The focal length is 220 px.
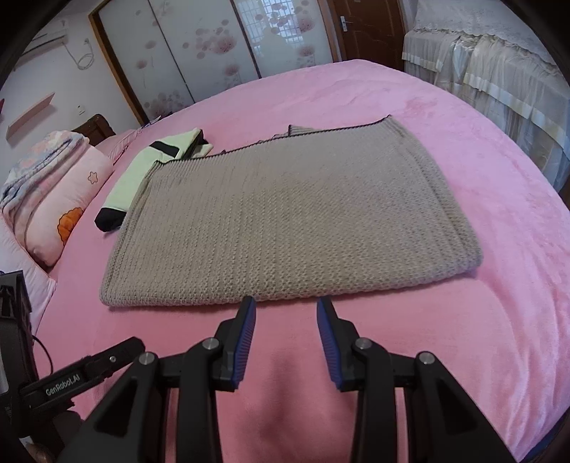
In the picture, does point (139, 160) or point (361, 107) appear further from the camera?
point (139, 160)

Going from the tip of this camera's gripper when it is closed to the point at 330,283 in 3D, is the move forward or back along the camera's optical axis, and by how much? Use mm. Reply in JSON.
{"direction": "forward", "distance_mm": 68}

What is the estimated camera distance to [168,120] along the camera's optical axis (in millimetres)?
1125

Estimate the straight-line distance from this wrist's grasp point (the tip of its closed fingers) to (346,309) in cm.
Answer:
8.0

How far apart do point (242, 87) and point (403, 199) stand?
131.7cm

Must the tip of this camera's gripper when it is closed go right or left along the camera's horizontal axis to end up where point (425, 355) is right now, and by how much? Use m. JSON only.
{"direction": "right", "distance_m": 0.054}

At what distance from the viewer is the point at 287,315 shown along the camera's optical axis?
197 millimetres

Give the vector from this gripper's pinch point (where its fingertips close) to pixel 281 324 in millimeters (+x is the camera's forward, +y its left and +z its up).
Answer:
(63, 5, -35)

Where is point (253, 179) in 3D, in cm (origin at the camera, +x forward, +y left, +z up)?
(31.9, 4.9, 10.0)

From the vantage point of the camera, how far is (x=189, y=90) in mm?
1634

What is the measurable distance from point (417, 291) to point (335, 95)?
0.627m

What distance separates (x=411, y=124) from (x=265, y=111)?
0.431m

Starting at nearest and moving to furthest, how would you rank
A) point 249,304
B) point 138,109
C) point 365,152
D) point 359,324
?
point 249,304, point 359,324, point 365,152, point 138,109

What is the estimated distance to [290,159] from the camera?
13.11 inches

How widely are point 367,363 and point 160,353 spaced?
0.238 meters

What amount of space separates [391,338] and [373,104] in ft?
1.785

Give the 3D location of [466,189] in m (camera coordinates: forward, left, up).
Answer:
(0.220, -0.249, 0.078)

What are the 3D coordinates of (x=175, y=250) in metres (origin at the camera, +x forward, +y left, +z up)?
(0.271, 0.149, -0.005)

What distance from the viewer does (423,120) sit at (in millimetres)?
350

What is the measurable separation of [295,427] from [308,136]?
41.5 cm

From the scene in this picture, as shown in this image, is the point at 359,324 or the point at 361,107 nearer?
the point at 359,324

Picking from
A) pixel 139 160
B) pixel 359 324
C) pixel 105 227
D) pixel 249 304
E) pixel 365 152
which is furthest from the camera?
pixel 139 160

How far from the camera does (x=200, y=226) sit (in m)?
0.285

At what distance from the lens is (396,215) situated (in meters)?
0.225

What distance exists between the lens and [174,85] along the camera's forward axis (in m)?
1.553

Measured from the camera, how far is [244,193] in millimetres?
304
